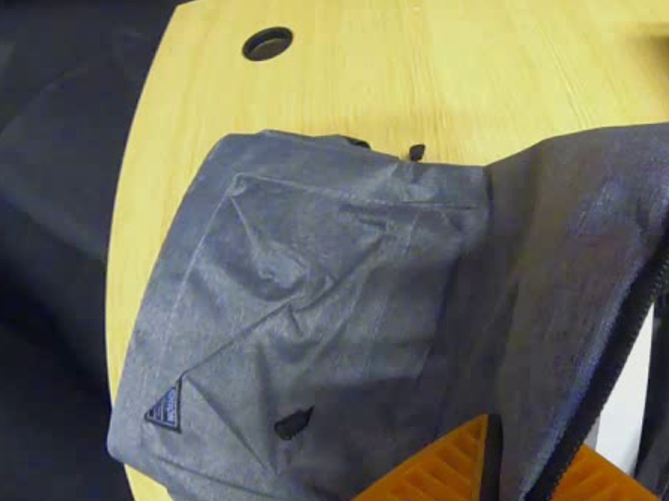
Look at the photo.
[request] Is it the table at <447, 43> or the point at <142, 462> that's farther from the camera?
[reply] table at <447, 43>
[request] Quick one: depth of the point at <451, 258>, in inches? Just the number.
[reply] 11.4
[request] Figure out whether the point at <357, 172> or the point at <405, 87> is nearer the camera.
[reply] point at <357, 172>
[request] Need to know the nearer one: the point at <306, 313> or the point at <450, 109>.
[reply] point at <306, 313>
[request] Distance of the point at <471, 202> from the lens, in inches? Just the number.
[reply] 11.9
